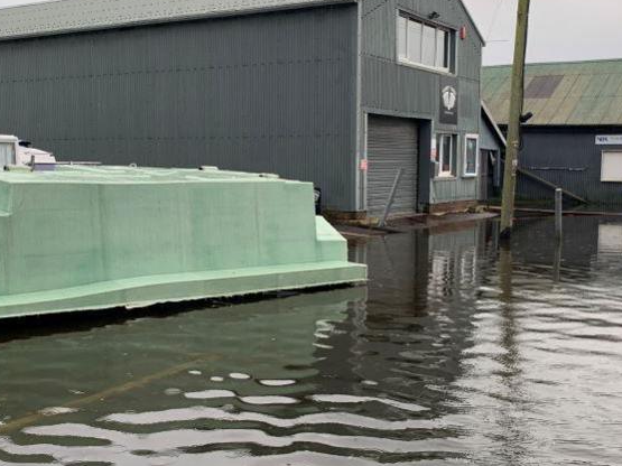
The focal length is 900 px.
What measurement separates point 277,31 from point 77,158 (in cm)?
843

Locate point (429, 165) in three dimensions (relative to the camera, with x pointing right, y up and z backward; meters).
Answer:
(3.71, 2.12, -28.19)

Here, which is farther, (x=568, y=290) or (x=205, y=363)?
(x=568, y=290)

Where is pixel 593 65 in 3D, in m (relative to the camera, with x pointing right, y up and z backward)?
(12.98, 7.70, -41.63)

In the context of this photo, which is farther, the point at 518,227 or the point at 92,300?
the point at 518,227

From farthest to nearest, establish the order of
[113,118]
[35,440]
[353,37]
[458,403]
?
1. [113,118]
2. [353,37]
3. [458,403]
4. [35,440]

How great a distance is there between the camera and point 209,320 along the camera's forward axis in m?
10.6

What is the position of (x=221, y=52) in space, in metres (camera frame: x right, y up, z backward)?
(-2.49, 5.02, -25.01)

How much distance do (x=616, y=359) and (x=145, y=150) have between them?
783 inches

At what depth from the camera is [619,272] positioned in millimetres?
15998

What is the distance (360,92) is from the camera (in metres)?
23.3

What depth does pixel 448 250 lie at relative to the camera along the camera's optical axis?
19211mm

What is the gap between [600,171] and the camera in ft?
125

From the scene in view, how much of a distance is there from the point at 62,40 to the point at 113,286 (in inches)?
768

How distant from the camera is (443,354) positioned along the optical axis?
897 cm

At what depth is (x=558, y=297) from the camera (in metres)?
13.0

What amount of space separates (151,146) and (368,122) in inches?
257

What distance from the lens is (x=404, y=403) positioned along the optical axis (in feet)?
23.4

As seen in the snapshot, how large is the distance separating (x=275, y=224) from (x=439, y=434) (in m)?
7.07

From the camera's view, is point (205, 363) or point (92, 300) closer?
point (205, 363)

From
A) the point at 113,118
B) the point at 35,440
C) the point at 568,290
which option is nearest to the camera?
the point at 35,440

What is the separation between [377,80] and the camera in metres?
24.3

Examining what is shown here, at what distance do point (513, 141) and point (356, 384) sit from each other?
13.7m
